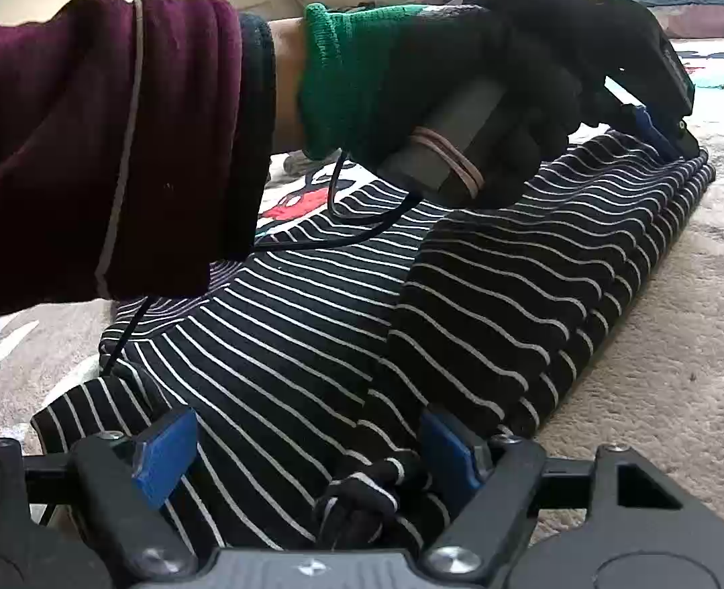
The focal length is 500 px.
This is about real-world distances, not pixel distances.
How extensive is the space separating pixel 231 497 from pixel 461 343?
0.092 metres

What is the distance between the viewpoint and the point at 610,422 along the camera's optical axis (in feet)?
0.459

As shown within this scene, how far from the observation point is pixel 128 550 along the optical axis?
5.3 cm

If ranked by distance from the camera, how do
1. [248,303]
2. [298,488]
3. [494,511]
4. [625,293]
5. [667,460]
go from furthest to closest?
[248,303] → [625,293] → [298,488] → [667,460] → [494,511]

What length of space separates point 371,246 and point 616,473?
227 millimetres

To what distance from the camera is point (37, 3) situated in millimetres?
1367

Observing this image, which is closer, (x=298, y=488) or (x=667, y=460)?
(x=667, y=460)

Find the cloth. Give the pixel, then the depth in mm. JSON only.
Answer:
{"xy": [368, 495], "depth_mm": 111}

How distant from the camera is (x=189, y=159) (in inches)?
6.40

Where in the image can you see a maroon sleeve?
[12, 146]

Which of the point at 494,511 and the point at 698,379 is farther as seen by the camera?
the point at 698,379

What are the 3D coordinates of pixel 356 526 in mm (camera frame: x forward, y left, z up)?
(110, 0, -55)

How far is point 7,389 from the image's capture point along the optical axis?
0.317 meters

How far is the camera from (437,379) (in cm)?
16.0

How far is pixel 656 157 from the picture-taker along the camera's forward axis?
0.262 metres

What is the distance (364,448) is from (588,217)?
149 mm

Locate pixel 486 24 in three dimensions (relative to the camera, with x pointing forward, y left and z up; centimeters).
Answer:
(17.9, -5.3, 10.9)

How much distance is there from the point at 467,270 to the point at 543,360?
0.197 ft

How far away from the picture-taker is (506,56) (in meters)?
0.183
